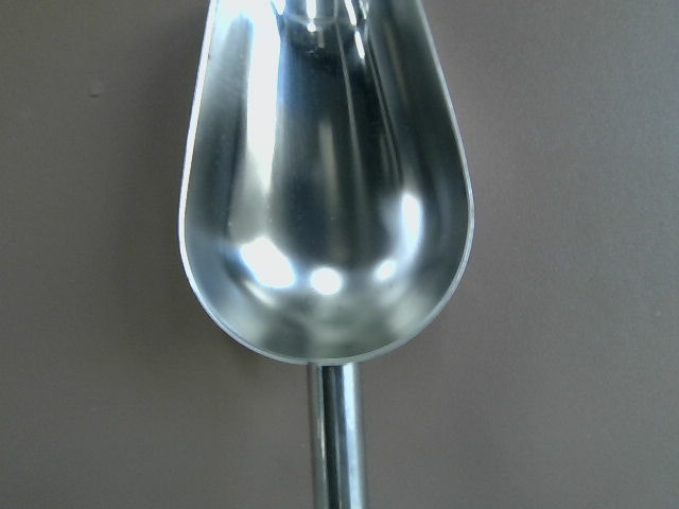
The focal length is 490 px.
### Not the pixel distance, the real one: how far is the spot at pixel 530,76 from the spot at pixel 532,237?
~63 millimeters

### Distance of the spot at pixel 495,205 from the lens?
~198 millimeters

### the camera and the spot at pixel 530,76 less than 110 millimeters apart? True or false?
false

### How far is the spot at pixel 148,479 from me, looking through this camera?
~231 millimeters

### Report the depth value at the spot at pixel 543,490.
~209 millimeters

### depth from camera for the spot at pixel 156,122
~212 millimeters

